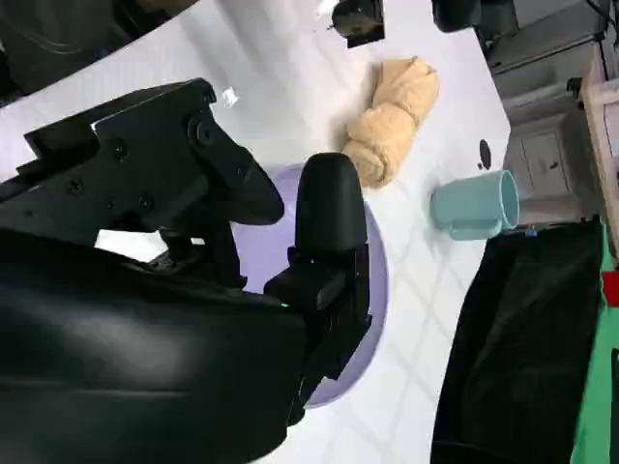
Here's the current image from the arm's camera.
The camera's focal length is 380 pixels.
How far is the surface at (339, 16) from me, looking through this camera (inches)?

10.3 in

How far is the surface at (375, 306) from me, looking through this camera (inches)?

15.2 in

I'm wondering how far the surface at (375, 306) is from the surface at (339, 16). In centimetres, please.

26.2 cm

